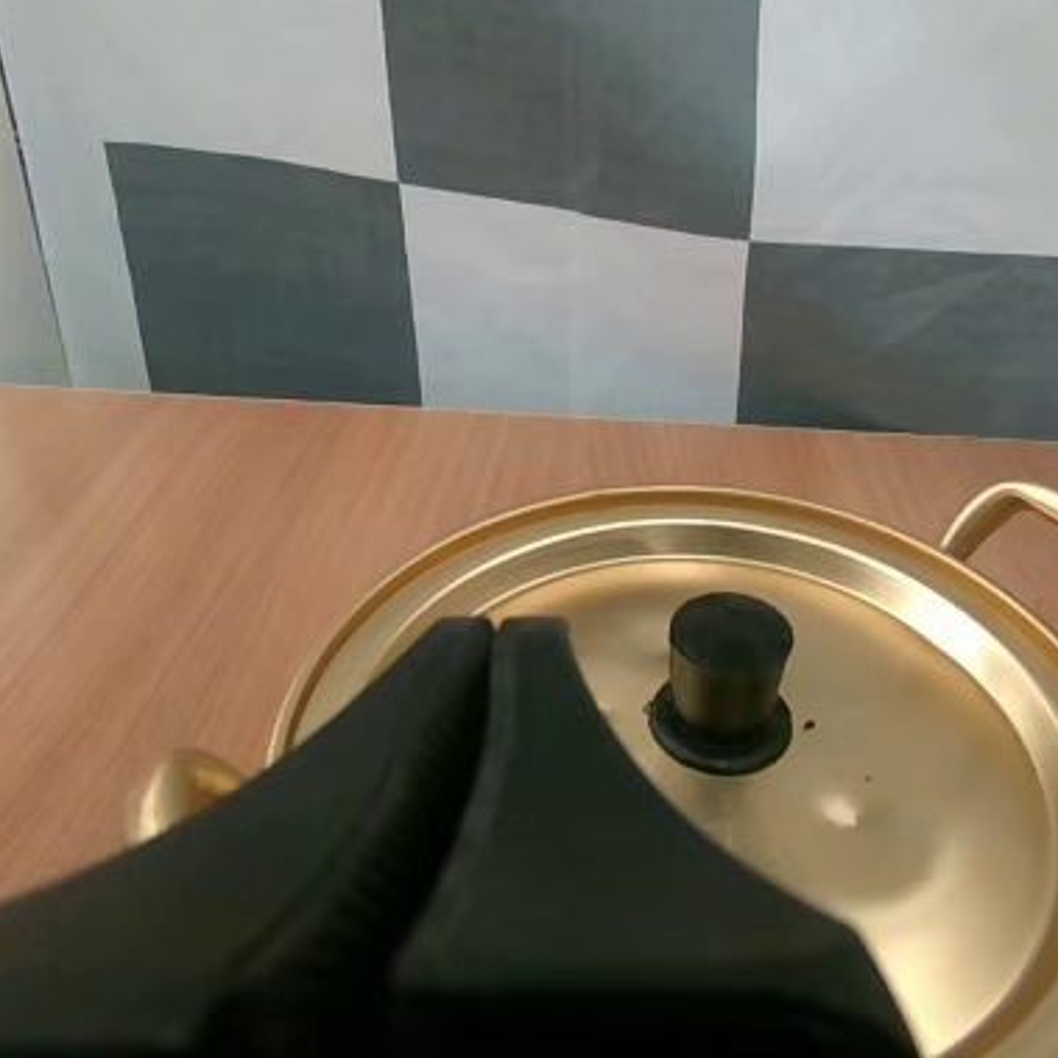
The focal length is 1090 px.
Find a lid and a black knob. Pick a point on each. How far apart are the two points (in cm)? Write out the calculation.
Lid: at (936, 777), depth ≈ 21.6 cm
Black knob: at (718, 716), depth ≈ 21.8 cm
Difference in the image plane ≈ 4.5 cm
Depth difference = 21.8 - 21.6 = 0.2 cm
Distance = sqrt(difference in the image plane^2 + depth difference^2) = sqrt(4.5^2 + 0.2^2) = 4.5 cm
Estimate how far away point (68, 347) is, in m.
0.553
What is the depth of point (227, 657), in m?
0.334
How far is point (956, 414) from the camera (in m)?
0.455
